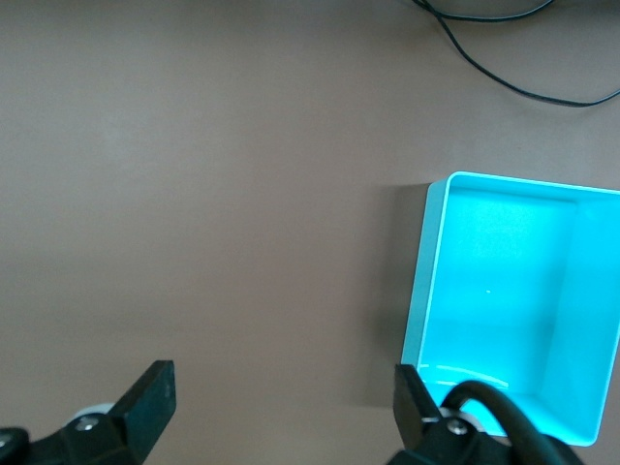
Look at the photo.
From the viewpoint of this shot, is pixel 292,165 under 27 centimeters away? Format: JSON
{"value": false}
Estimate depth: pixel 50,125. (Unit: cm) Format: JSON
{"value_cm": 52.1}
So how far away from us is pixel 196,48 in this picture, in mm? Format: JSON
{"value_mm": 512}
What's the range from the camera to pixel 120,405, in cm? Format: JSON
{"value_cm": 11.6}
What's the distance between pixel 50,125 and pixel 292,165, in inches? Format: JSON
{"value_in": 13.5}
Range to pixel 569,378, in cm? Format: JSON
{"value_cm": 53.1}
